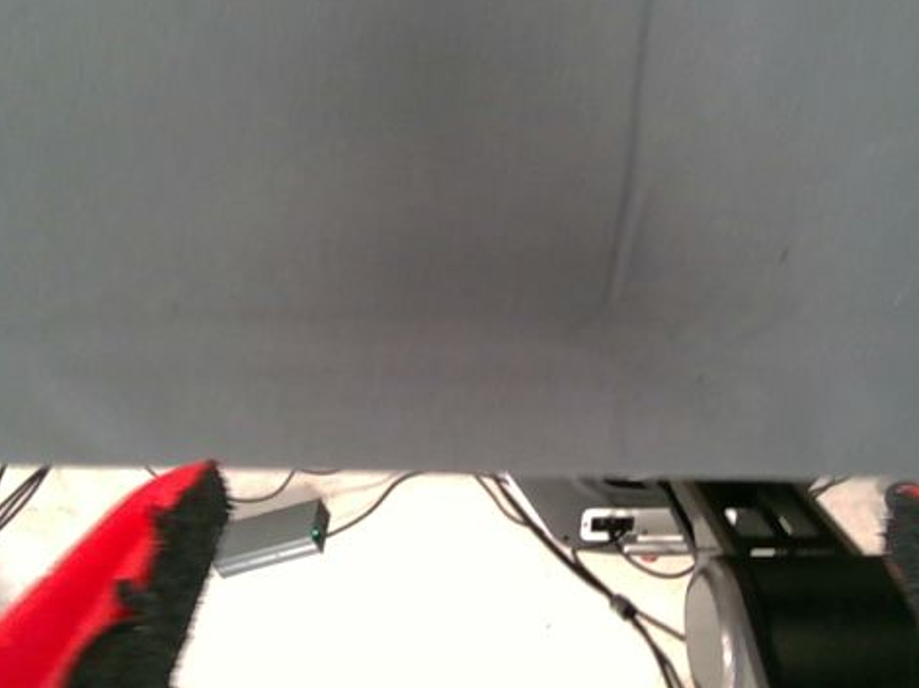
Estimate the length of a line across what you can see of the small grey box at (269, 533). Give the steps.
Actual span ~ 10.4 cm
Edge pixels: (264, 512), (277, 561)
Span in pixels = sqrt((277 - 264)**2 + (561 - 512)**2) = 51 px
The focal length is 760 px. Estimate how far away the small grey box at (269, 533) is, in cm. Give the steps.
Depth = focal length * actual span / span in pixels = 760 * 10.4 / 51 = 155.0 cm
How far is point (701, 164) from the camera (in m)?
0.201
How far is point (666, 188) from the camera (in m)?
0.204
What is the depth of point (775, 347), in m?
0.232
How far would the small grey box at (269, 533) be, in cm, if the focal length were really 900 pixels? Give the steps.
Depth = focal length * actual span / span in pixels = 900 * 10.4 / 51 = 183.5 cm
